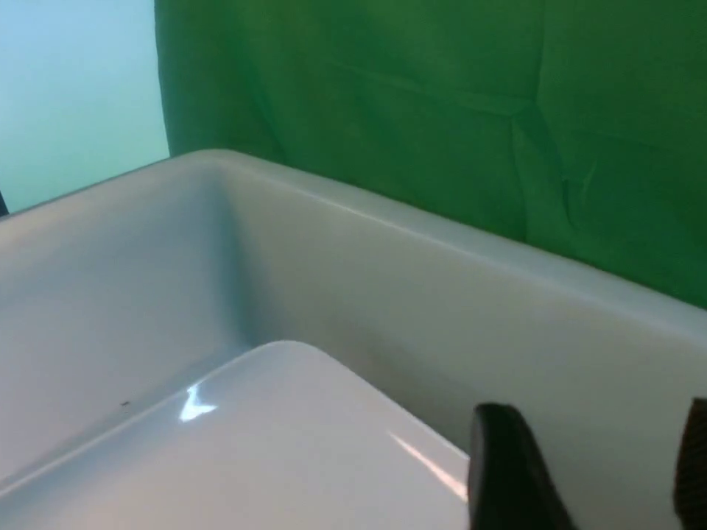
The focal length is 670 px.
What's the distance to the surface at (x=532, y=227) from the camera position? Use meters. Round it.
0.34 meters

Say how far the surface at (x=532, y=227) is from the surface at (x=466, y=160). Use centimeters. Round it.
5 centimeters

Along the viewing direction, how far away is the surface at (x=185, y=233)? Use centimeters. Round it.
45 centimeters

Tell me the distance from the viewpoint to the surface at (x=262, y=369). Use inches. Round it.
17 inches

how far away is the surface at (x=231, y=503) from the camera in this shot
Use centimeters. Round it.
35 centimeters

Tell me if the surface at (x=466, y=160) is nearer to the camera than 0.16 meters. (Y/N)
N

